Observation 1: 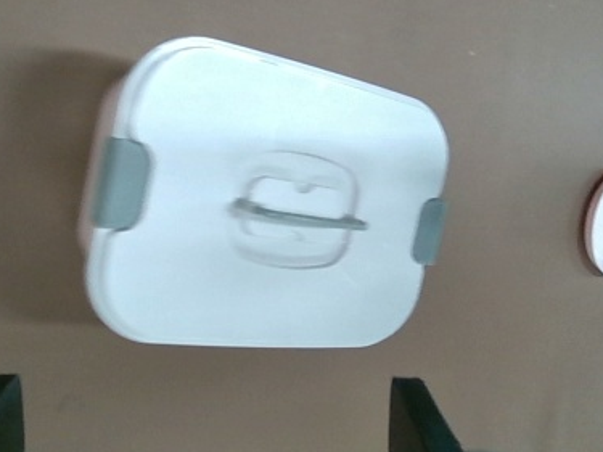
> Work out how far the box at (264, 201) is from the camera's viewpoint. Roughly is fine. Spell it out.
fifty-one centimetres
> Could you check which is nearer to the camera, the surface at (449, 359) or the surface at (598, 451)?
the surface at (449, 359)
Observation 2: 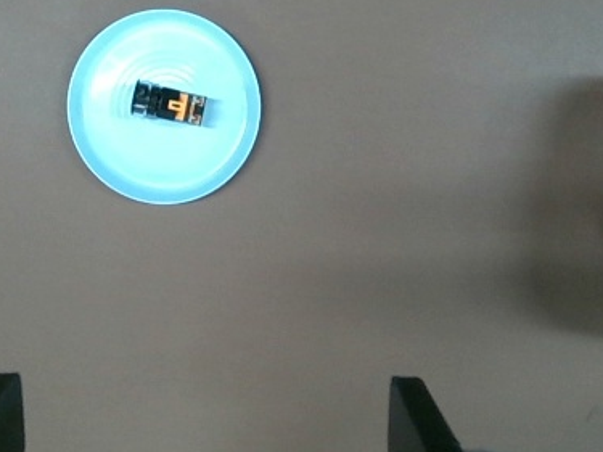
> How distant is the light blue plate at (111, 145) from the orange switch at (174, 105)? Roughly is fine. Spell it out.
eight centimetres
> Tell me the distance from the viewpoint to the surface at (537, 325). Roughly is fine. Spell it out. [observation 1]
one hundred one centimetres
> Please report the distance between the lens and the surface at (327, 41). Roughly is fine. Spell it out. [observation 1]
sixty-nine centimetres
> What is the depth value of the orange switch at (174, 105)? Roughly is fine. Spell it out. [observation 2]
fifty-six centimetres
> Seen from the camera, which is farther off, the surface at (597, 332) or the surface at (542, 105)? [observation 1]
the surface at (597, 332)
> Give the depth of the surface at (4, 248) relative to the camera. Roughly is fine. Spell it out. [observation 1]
fifty-four centimetres
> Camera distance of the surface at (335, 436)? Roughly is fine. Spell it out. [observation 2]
sixty-six centimetres
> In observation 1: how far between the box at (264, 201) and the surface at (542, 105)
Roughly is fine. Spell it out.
fifty-seven centimetres
